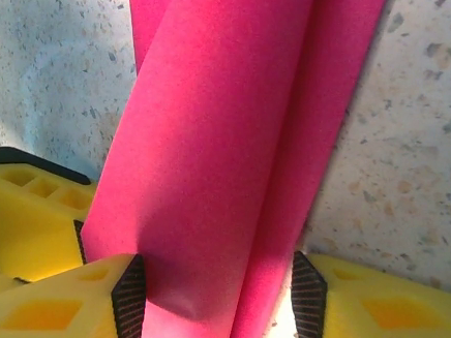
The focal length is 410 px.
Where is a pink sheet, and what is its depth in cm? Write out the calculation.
Pixel: (208, 161)
Opposite edges: (141, 69), (336, 137)
Span in pixels = sqrt((336 - 141)^2 + (137 - 69)^2) = 207 px
Actual span ≈ 4.3 cm
Distance from the camera = focal length * actual span / span in pixels = 410 * 4.3 / 207 = 8.5 cm
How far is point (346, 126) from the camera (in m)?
0.082
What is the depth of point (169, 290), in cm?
9.4
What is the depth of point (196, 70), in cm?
7.9
